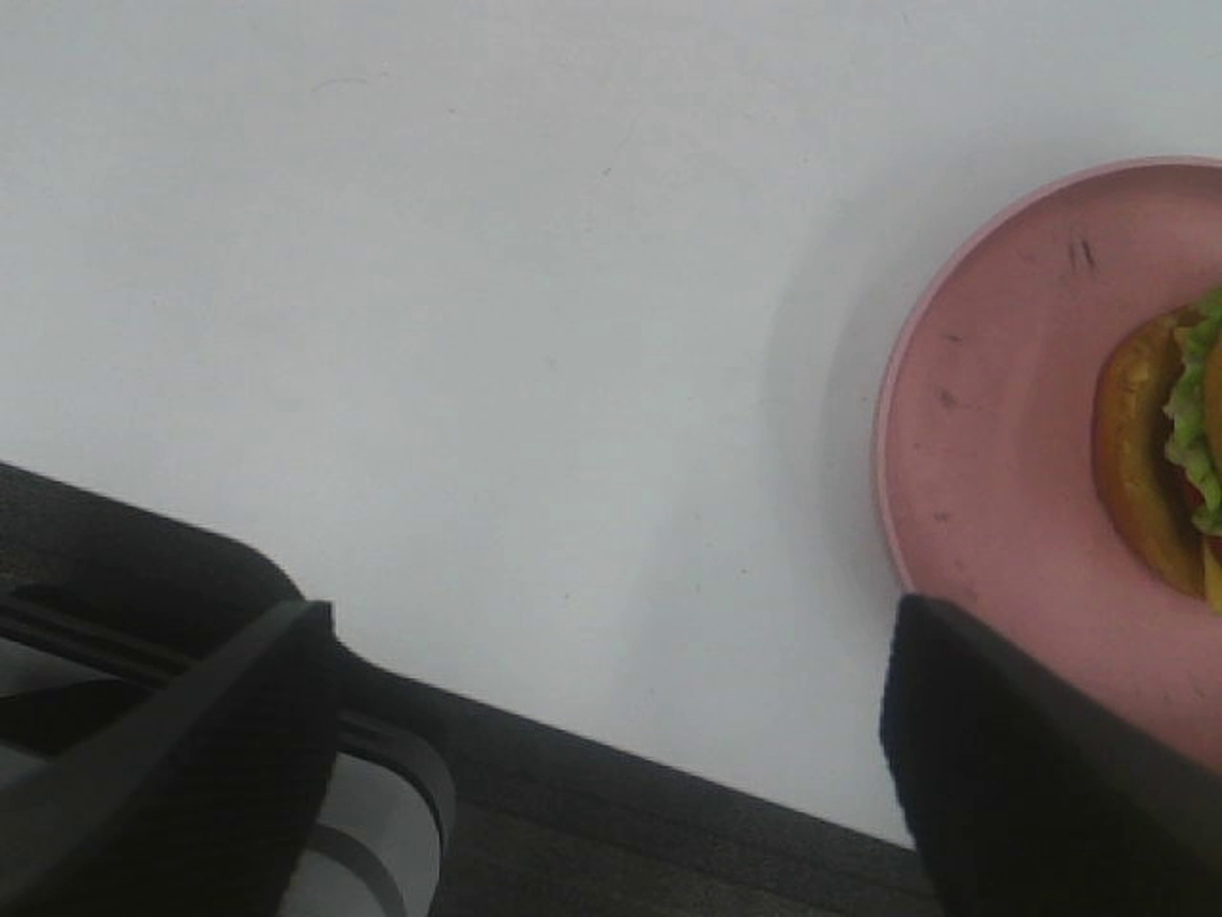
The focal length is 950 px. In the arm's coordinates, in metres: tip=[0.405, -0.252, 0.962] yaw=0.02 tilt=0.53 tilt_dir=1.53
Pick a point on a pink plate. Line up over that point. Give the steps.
Pink plate: pixel (993, 478)
Where the gripper would land: (573, 611)
Offset right in the picture ~ 0.135 m
Offset up in the picture ~ 0.044 m
Picture right, in the arm's axes = (cos(yaw), sin(yaw)) = (cos(0.02), sin(0.02)) = (1.000, 0.020)
Picture up, in the arm's axes = (-sin(yaw), cos(yaw)) = (-0.020, 1.000)
Move = offset right * picture right + offset up * picture up = 0.135 * (1.000, 0.020) + 0.044 * (-0.020, 1.000) = (0.134, 0.047) m
Goal = tip + move = (0.405, -0.252) + (0.134, 0.047) = (0.539, -0.205) m
Distance to move = sqrt(0.134**2 + 0.047**2) = 0.142 m
Lined up already (within 0.02 m)? 0.142 >= 0.02, so no
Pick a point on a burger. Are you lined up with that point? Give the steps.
Burger: pixel (1152, 467)
Where the gripper would land: (573, 611)
Offset right in the picture ~ 0.180 m
Offset up in the picture ~ 0.047 m
Picture right, in the arm's axes = (cos(yaw), sin(yaw)) = (cos(0.02), sin(0.02)) = (1.000, 0.020)
Picture up, in the arm's axes = (-sin(yaw), cos(yaw)) = (-0.020, 1.000)
Move = offset right * picture right + offset up * picture up = 0.180 * (1.000, 0.020) + 0.047 * (-0.020, 1.000) = (0.179, 0.051) m
Goal = tip + move = (0.405, -0.252) + (0.179, 0.051) = (0.584, -0.201) m
Distance to move = sqrt(0.179**2 + 0.051**2) = 0.186 m
Lined up (within 0.02 m)? 0.186 >= 0.02, so no
